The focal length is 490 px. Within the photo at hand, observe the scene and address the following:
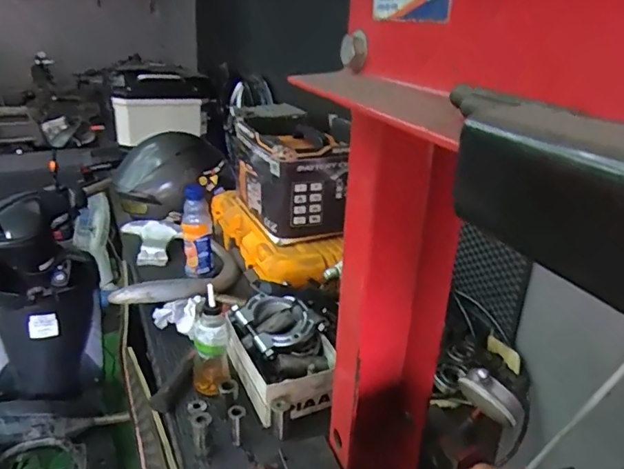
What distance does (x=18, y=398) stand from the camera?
1636 mm

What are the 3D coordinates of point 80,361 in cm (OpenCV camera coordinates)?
(-77.9, 42.5, 164.8)

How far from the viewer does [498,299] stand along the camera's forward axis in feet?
2.801

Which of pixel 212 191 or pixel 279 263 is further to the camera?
pixel 212 191

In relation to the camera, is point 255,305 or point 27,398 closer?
point 255,305

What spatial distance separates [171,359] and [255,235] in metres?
0.310

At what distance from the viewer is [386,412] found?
22.09 inches

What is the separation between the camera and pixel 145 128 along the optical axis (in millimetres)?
1840

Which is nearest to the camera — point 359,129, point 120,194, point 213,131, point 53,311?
point 359,129

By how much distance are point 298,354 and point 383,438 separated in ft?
0.851

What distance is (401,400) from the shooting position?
0.562m

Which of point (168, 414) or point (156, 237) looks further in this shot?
point (156, 237)

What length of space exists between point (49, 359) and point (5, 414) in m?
0.203

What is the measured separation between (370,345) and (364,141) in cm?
21.9

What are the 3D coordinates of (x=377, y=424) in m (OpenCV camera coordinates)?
(0.075, 0.217, 0.561)

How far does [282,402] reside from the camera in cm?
71.1

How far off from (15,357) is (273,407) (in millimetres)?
1267

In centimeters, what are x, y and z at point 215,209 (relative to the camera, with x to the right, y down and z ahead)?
(-25.0, -6.5, 127.6)

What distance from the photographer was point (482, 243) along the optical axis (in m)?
0.855

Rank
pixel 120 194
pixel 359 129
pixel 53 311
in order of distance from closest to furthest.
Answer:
pixel 359 129
pixel 120 194
pixel 53 311

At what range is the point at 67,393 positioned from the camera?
166.7 centimetres

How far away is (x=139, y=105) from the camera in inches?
68.78

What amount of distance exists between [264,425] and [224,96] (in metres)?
1.362
